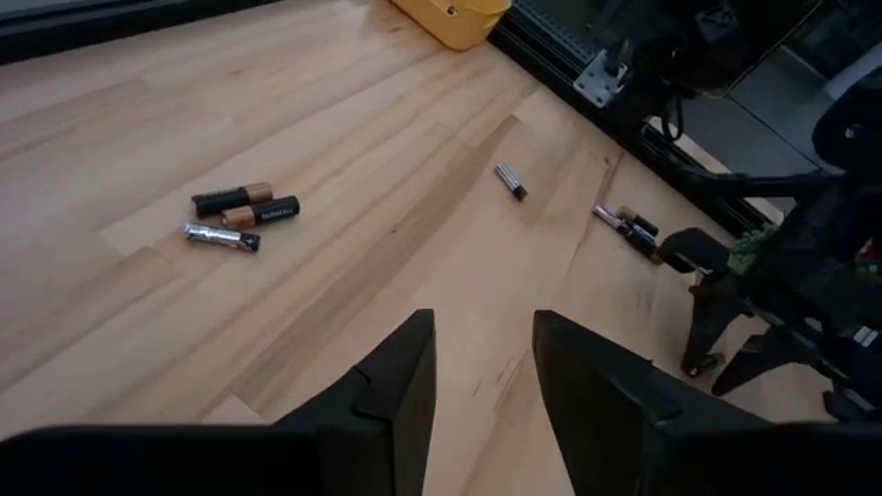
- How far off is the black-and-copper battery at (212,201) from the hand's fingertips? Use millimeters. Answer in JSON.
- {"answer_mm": 232}
